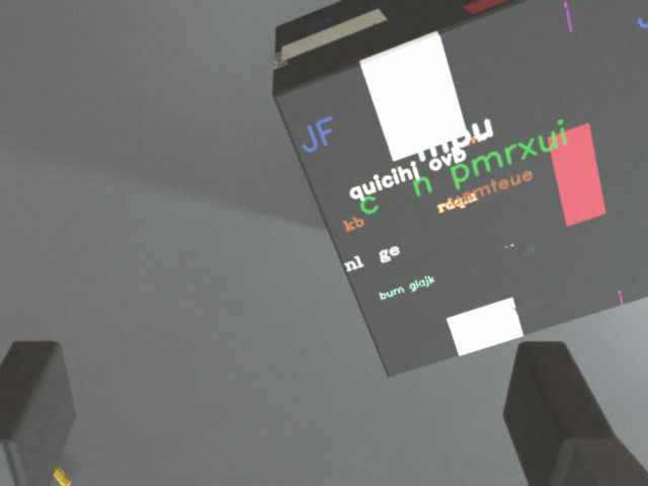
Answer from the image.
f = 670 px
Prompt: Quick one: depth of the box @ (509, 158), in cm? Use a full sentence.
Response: From the lens, the box @ (509, 158) is about 18.2 centimeters away.

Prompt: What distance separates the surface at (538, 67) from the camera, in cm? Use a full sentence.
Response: From the lens, the surface at (538, 67) is about 17.1 centimeters away.

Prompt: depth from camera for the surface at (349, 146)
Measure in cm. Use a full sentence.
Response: From the viewpoint of this photo, the surface at (349, 146) is 17.8 centimeters away.

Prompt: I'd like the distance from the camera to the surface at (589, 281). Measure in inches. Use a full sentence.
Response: From the viewpoint of this photo, the surface at (589, 281) is 7.9 inches away.

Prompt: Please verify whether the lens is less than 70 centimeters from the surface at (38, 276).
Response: yes

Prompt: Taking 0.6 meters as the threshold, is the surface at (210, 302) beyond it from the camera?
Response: no

